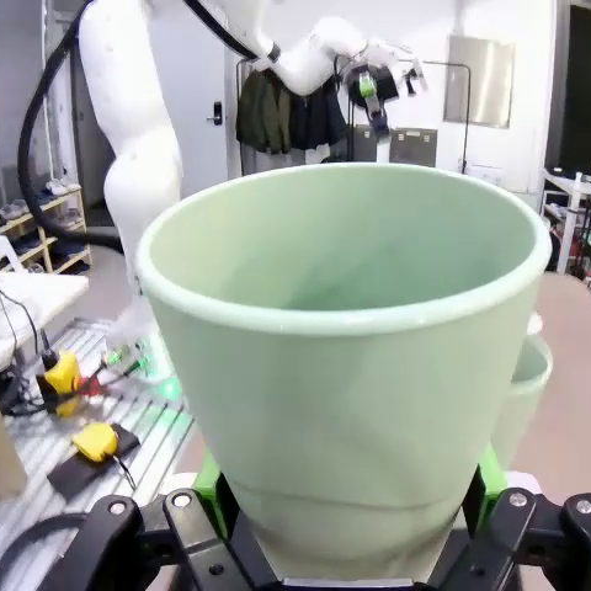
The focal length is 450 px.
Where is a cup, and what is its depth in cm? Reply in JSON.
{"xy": [330, 448], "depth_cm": 7.0}
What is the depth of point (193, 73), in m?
3.461
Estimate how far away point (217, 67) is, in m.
3.432
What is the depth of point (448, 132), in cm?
376.9
